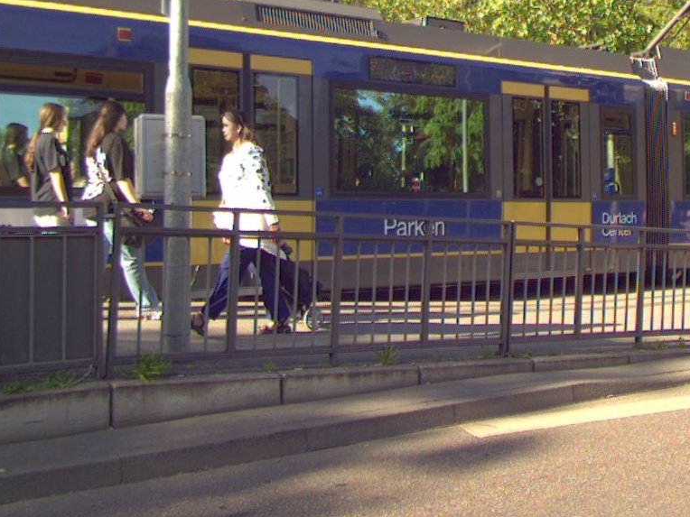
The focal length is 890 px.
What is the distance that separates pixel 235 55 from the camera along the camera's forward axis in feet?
30.2

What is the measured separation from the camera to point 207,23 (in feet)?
29.6

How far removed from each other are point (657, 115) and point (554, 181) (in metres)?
2.24

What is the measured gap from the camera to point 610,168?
12051 millimetres

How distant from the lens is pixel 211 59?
9.11m

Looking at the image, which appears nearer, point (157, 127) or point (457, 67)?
point (157, 127)

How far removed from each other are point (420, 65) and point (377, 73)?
623 mm

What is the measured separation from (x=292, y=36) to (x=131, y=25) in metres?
1.73

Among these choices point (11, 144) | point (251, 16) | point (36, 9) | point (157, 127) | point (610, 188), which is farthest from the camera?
point (610, 188)

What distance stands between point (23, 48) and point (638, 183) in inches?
326

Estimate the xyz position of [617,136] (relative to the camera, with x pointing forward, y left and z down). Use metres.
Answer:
(12.15, -3.84, -1.64)

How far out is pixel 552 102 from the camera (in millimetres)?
11410

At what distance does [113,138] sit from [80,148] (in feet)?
0.81

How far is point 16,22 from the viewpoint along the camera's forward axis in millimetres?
8157

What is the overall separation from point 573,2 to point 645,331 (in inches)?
659

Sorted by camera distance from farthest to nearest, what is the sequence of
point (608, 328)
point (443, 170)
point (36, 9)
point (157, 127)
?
point (443, 170) → point (36, 9) → point (608, 328) → point (157, 127)

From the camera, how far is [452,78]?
418 inches

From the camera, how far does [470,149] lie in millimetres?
10780

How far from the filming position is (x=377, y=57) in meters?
10.1

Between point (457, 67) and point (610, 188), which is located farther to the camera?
point (610, 188)

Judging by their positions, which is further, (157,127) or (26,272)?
(157,127)

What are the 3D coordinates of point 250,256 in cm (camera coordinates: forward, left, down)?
(673, 69, -2)

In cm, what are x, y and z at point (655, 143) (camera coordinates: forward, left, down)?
(1251, -452, -159)
